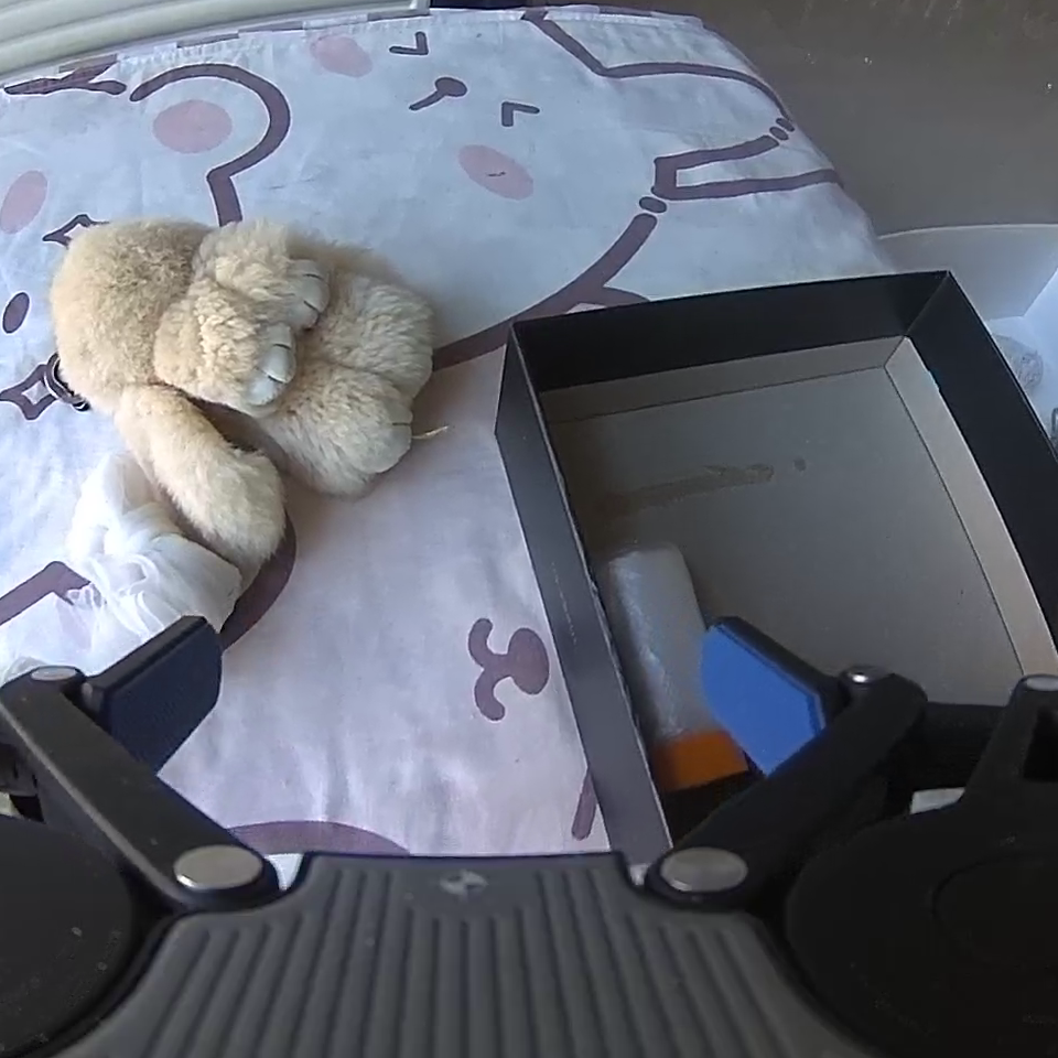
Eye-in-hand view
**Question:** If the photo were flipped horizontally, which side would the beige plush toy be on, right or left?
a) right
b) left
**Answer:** a)

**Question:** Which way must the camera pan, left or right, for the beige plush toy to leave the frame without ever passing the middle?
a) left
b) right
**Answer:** b)

